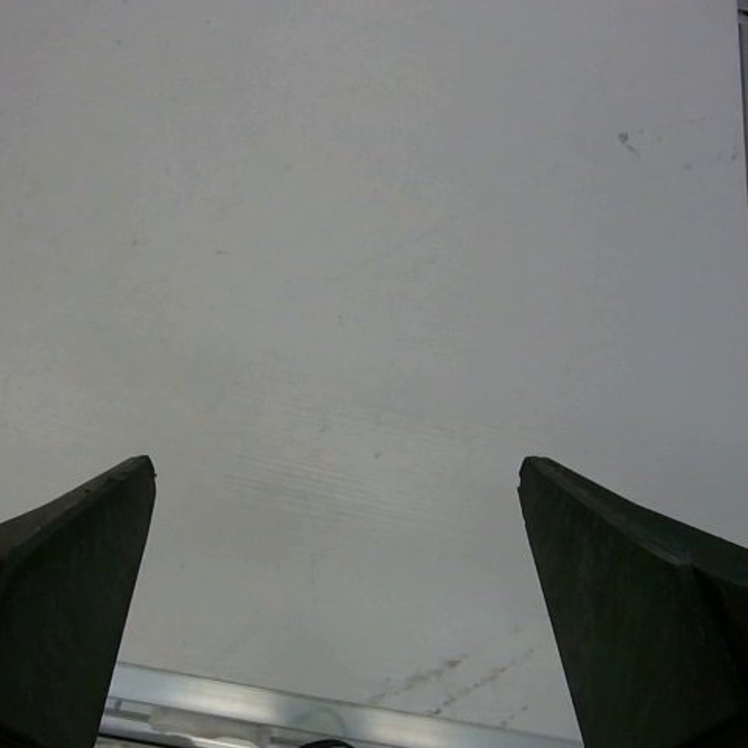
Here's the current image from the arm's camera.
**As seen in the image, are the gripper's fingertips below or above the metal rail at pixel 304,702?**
Above.

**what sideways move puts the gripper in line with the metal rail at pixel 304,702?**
2.0 centimetres to the left.

